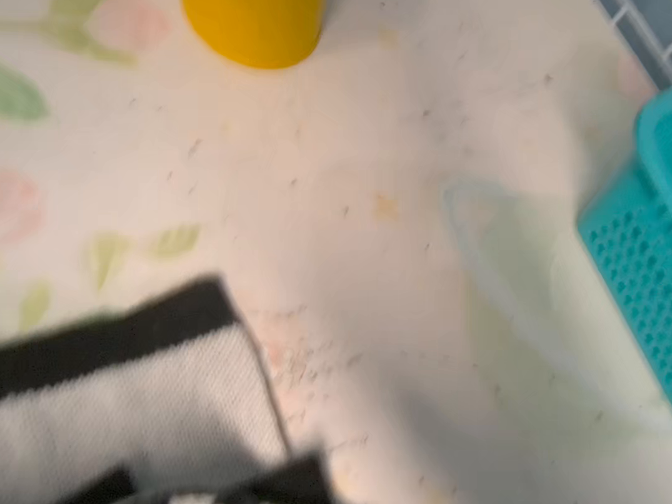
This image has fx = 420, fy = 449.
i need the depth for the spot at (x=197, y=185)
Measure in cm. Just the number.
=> 29.1
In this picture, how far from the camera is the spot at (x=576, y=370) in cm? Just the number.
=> 30.7
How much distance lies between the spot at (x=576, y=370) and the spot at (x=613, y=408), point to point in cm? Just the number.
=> 4.3
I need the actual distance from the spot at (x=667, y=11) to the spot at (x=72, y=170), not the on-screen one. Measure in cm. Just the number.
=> 54.2
